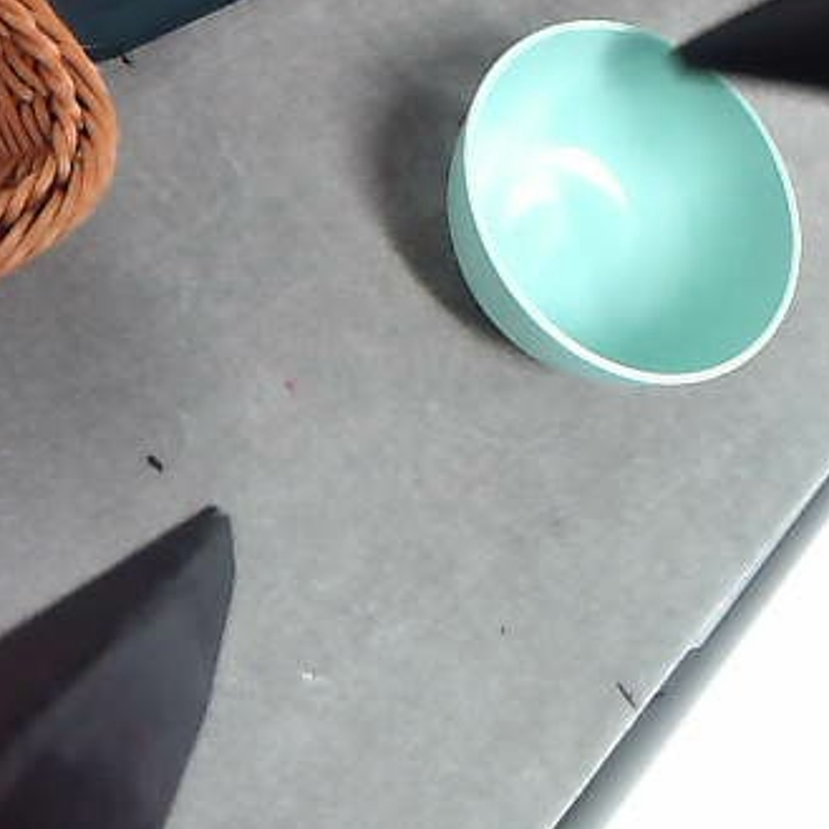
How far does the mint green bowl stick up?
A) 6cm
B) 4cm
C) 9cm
A)
